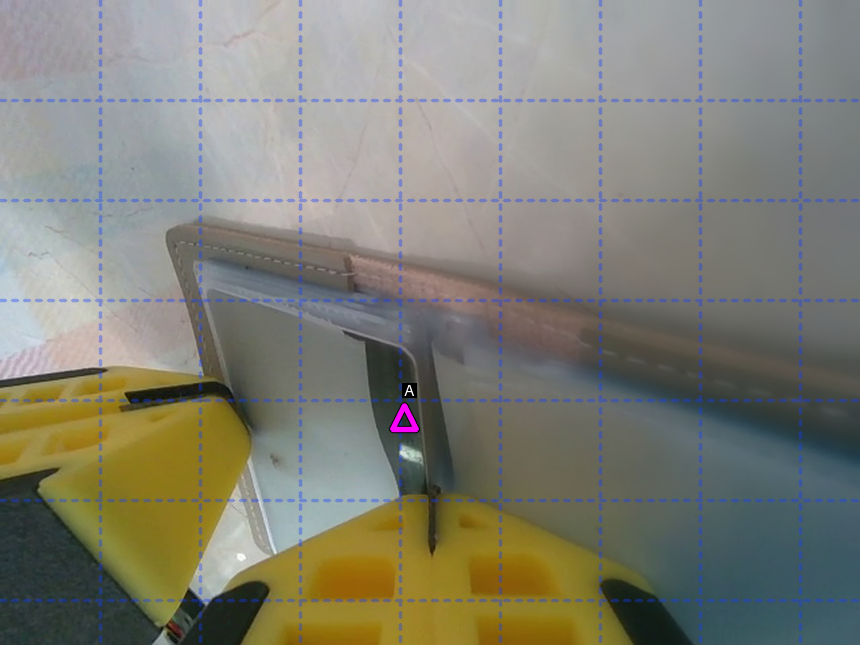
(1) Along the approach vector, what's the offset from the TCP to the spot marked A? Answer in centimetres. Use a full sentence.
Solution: Moving straight along its axis, the tool tip reaches the level of the spot marked A after 0.7 cm.
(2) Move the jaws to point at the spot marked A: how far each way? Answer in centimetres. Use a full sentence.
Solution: The sideways and vertical offset from the gripper's axis to the spot marked A is 0.5 cm left and 1.8 cm up.
